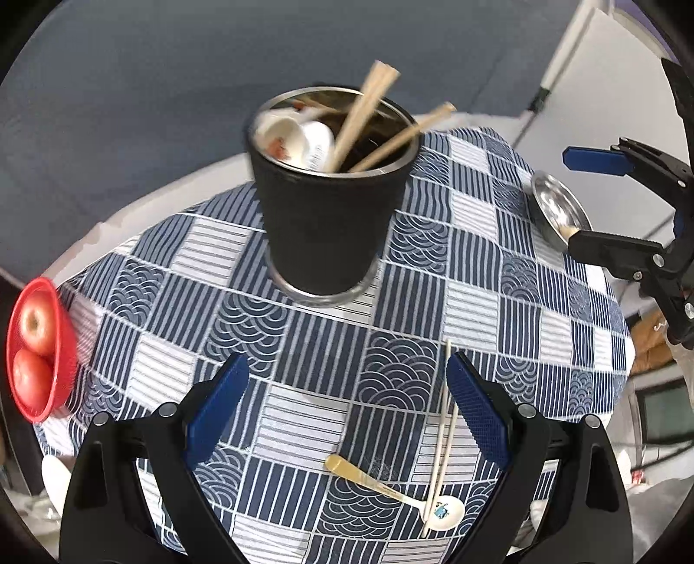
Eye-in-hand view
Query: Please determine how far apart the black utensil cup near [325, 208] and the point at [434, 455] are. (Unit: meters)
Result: ~0.239 m.
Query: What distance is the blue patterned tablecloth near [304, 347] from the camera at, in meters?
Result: ~0.236 m.
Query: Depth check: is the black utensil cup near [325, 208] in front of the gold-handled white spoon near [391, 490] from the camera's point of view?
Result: Yes.
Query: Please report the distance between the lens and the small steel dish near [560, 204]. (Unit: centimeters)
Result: ~34.9 cm.
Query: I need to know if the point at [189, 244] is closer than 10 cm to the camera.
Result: No.
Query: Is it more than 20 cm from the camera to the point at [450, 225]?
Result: Yes.
